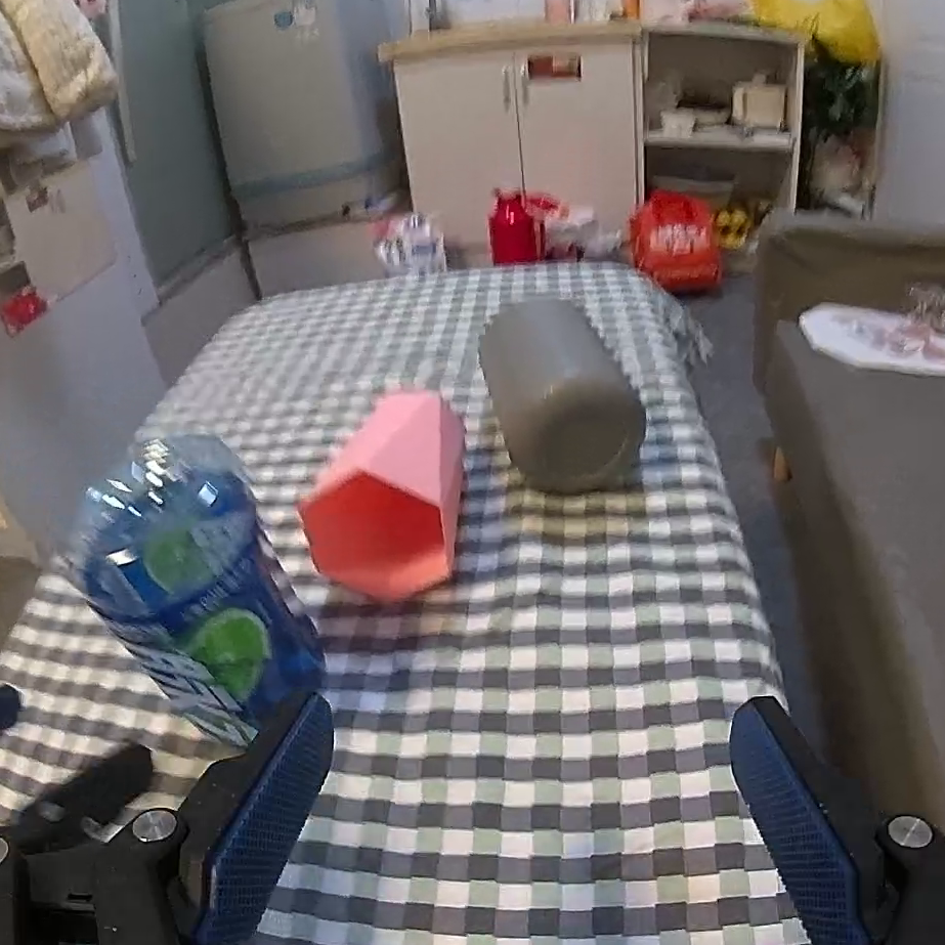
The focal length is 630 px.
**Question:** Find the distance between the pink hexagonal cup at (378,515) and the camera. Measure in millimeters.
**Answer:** 248 millimeters or so.

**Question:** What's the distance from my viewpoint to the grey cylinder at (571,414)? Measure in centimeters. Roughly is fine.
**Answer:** It's about 28 centimeters away.

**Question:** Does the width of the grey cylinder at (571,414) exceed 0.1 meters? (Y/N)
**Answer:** N

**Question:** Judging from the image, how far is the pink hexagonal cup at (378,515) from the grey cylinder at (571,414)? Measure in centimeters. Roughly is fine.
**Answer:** Around 10 centimeters, point to point.

